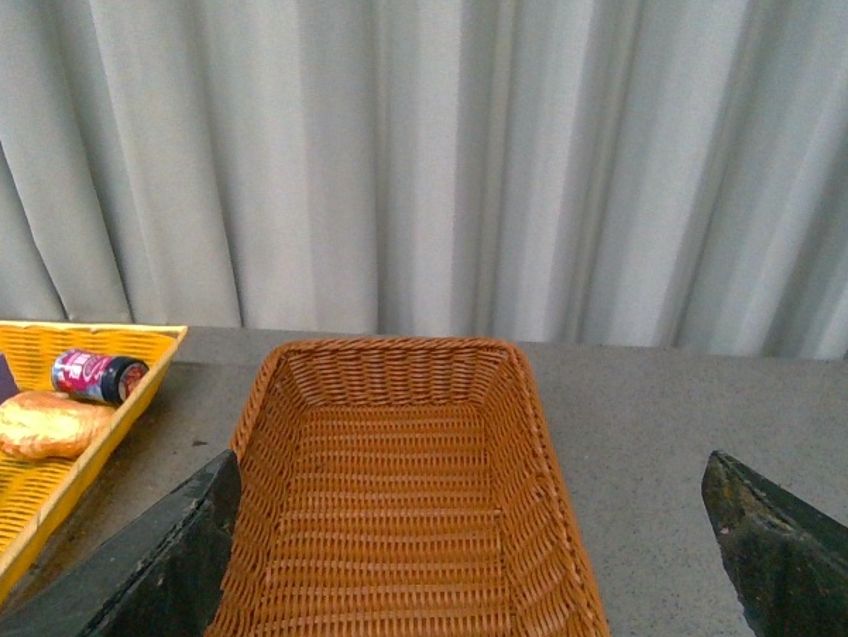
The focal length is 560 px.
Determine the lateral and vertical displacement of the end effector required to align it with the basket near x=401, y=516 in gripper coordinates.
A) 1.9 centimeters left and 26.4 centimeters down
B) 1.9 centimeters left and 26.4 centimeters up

A

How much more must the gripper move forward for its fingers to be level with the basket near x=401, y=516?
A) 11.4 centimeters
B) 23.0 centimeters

B

